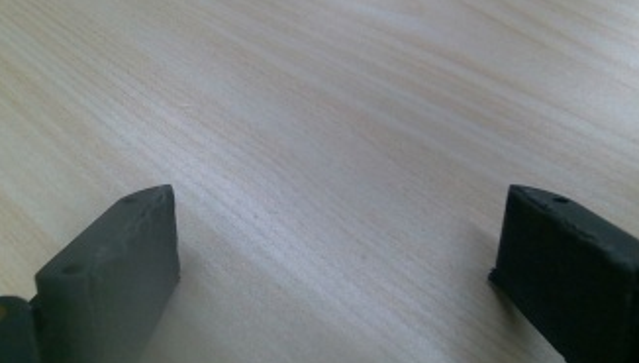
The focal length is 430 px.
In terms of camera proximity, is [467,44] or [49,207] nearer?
[49,207]

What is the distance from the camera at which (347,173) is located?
117 millimetres

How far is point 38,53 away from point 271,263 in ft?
0.346

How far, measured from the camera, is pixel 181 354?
93 millimetres

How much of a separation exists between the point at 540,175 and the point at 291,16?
93 millimetres

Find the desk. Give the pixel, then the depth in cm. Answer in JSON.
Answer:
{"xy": [357, 75], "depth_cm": 13.5}

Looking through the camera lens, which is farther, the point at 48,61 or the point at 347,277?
the point at 48,61

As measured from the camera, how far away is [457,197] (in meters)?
0.115

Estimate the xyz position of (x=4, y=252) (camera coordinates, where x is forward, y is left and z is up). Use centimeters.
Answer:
(10.2, 7.8, -1.8)

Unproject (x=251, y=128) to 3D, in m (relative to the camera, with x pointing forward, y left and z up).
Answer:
(0.123, 0.020, 0.015)

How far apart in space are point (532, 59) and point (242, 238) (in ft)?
0.356

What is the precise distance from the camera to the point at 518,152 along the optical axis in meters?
0.123

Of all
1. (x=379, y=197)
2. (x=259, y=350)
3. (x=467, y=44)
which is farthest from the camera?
(x=467, y=44)

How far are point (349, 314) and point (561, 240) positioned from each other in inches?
1.88

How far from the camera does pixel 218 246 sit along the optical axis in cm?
10.5

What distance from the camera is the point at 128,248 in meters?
0.067

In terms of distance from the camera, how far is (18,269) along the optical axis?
0.100 meters

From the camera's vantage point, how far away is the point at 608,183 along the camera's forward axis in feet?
0.390
